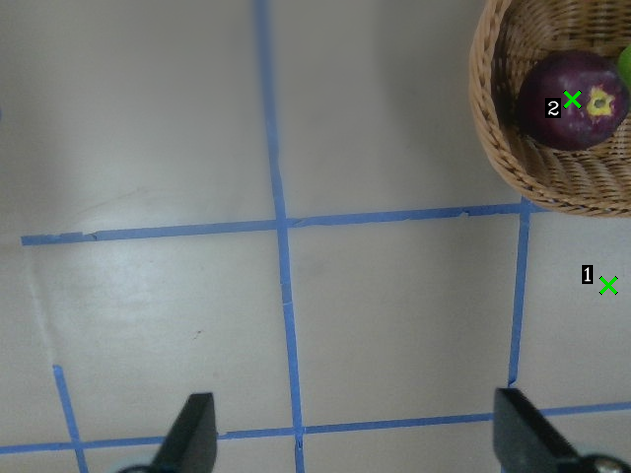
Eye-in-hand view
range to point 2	33.0 centimetres.
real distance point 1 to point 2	23.3 centimetres.
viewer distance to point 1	46.8 centimetres.
